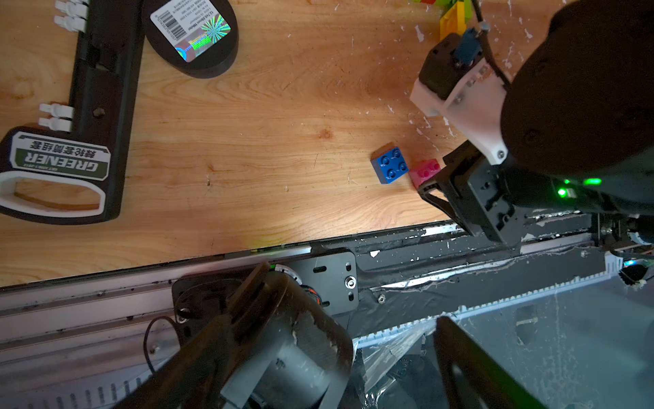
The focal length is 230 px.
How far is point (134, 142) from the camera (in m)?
0.229
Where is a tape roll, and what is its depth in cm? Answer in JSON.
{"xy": [191, 29], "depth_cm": 21.6}
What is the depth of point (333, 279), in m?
0.282
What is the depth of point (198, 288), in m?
0.240
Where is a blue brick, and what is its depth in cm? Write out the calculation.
Location: (389, 165)
Edges: (376, 173), (404, 159)
Size in the image = sqrt((404 - 376)^2 + (173 - 159)^2) = 31 px
Real size: about 3.6 cm
Distance = focal length * real size / size in the image = 230 * 3.6 / 31 = 26.7 cm
